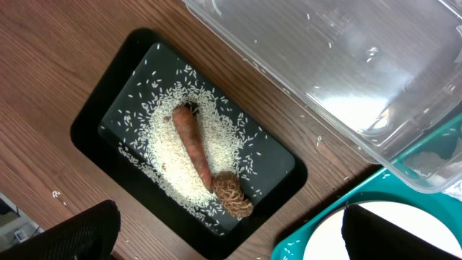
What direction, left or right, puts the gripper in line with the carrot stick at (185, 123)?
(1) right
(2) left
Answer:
(2) left
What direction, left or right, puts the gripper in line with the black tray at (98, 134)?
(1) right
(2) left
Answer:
(2) left
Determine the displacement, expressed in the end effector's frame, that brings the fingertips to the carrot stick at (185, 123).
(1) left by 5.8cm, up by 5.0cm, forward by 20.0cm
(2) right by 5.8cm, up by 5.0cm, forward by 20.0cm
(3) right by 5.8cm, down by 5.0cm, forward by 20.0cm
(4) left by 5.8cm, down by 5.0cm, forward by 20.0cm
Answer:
(4) left by 5.8cm, down by 5.0cm, forward by 20.0cm
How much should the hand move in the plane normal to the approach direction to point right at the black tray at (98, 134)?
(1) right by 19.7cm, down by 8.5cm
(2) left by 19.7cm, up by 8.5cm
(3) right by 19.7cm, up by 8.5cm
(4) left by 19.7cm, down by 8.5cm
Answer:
(4) left by 19.7cm, down by 8.5cm
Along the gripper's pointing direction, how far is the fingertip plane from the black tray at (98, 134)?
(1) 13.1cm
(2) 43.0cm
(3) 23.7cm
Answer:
(3) 23.7cm
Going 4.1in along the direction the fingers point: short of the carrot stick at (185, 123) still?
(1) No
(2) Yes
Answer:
(2) Yes
